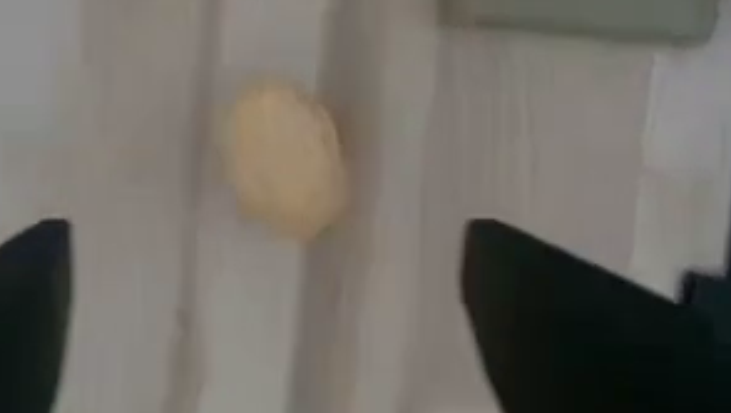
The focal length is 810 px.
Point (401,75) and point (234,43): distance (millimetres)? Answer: About 68 mm
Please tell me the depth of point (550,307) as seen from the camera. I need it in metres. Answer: About 0.092 m
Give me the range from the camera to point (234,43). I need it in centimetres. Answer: About 30.3 cm
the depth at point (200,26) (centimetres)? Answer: About 29.8 cm
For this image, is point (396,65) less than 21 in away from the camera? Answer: Yes
